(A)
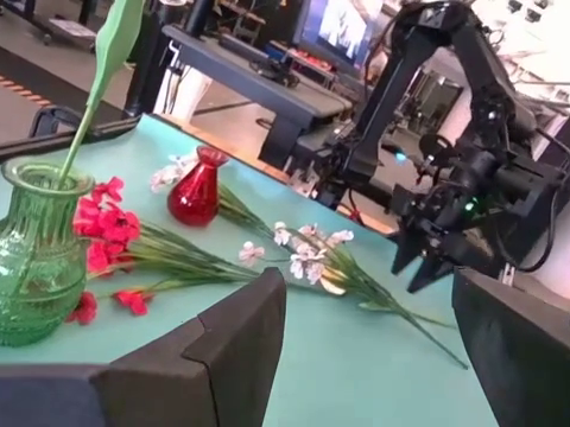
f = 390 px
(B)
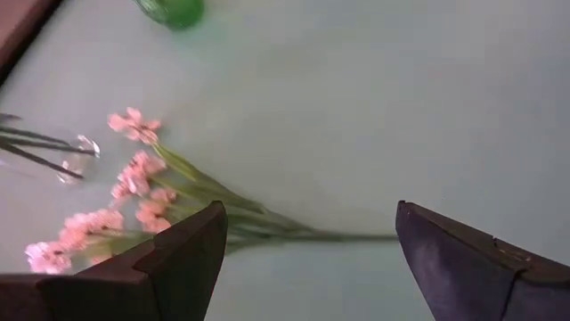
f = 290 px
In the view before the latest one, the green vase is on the left.
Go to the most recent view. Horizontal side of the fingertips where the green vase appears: left
